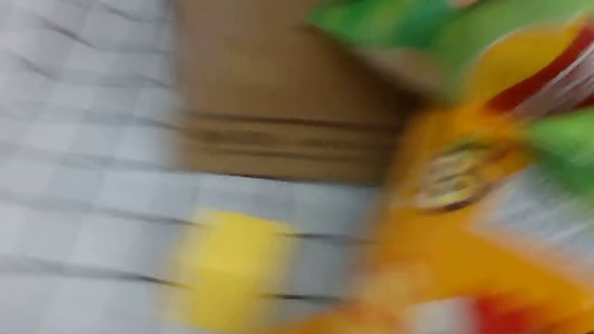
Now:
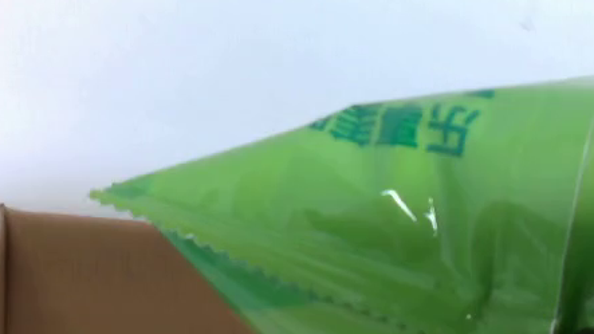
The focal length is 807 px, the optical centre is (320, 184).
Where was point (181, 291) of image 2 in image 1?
out of view
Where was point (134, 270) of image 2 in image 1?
out of view
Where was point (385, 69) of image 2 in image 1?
out of view
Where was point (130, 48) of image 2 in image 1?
out of view
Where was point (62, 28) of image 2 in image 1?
out of view
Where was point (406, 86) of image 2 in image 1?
out of view
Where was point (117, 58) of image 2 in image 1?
out of view
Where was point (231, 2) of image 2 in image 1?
out of view
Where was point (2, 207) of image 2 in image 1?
out of view
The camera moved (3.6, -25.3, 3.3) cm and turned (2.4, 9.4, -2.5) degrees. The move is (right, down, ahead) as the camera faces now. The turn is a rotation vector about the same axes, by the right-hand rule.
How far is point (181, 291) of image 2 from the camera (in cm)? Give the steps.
Match in image 1: out of view, so can't triangulate
Estimated depth ≈ 48.8 cm
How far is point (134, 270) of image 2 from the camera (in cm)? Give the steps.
Match in image 1: out of view, so can't triangulate
Estimated depth ≈ 47.2 cm
